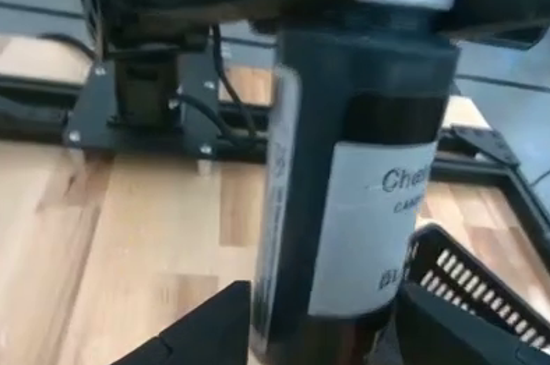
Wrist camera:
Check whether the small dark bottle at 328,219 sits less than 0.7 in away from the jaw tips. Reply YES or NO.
NO.
